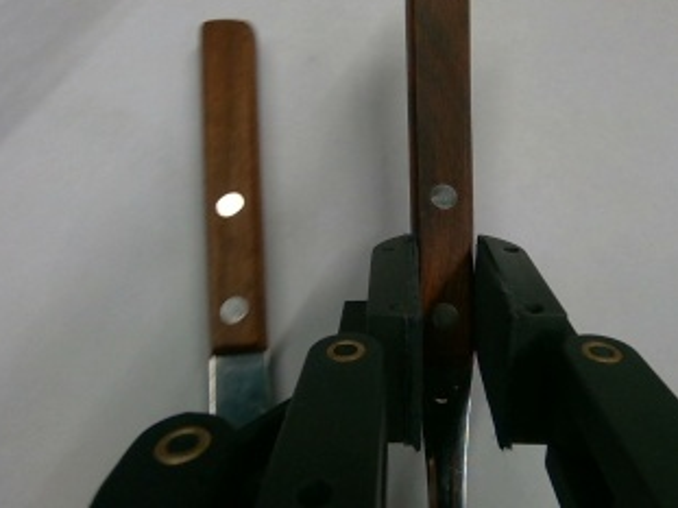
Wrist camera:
The true width of the wooden handle at x=227, y=42 is 1.3 cm.
The wooden handle at x=227, y=42 appears at a camera distance of 13.8 cm.
